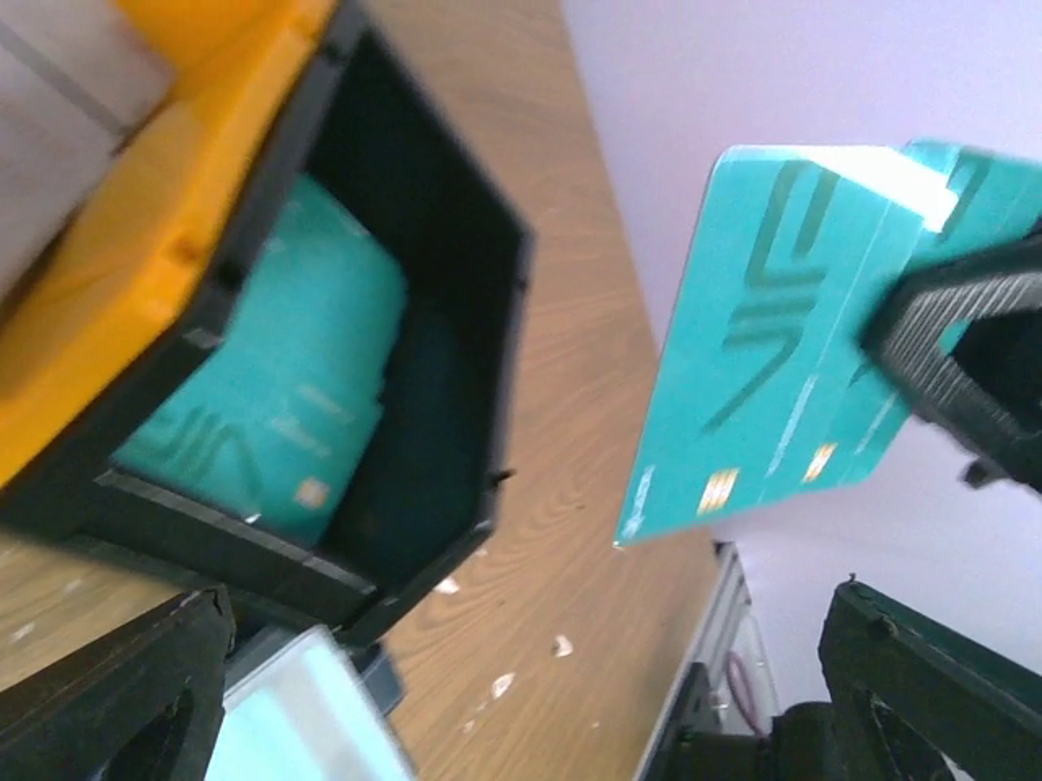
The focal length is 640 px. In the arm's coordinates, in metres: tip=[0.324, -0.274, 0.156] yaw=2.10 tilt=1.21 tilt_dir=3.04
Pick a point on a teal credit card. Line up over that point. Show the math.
Teal credit card: pixel (801, 223)
Where the gripper would land: (61, 651)
Offset right in the picture ≈ 0.014 m
Offset up in the picture ≈ 0.063 m
Picture right, in the arm's axes = (cos(yaw), sin(yaw)) = (cos(2.10), sin(2.10)) = (-0.505, 0.863)
Picture up, in the arm's axes = (-sin(yaw), cos(yaw)) = (-0.863, -0.505)
Move = offset right × picture right + offset up × picture up = 0.014 × (-0.505, 0.863) + 0.063 × (-0.863, -0.505) = (-0.061, -0.020) m
New position = tip + move = (0.324, -0.274) + (-0.061, -0.020) = (0.263, -0.294) m
Distance to move = √((-0.061)² + (-0.020)²) = 0.064 m
Already lined up (within 0.02 m)? 0.064 ≥ 0.02, so no
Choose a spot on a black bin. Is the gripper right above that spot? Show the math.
Black bin: pixel (355, 126)
Where the gripper would land: (61, 651)
Offset right in the picture ≈ 0.030 m
Offset up in the picture ≈ 0.182 m
Picture right, in the arm's axes = (cos(yaw), sin(yaw)) = (cos(2.10), sin(2.10)) = (-0.505, 0.863)
Picture up, in the arm's axes = (-sin(yaw), cos(yaw)) = (-0.863, -0.505)
Move = offset right × picture right + offset up × picture up = 0.030 × (-0.505, 0.863) + 0.182 × (-0.863, -0.505) = (-0.172, -0.066) m
New position = tip + move = (0.324, -0.274) + (-0.172, -0.066) = (0.152, -0.340) m
Distance to move = √((-0.172)² + (-0.066)²) = 0.184 m
Lined up (within 0.02 m)? 0.184 ≥ 0.02, so no
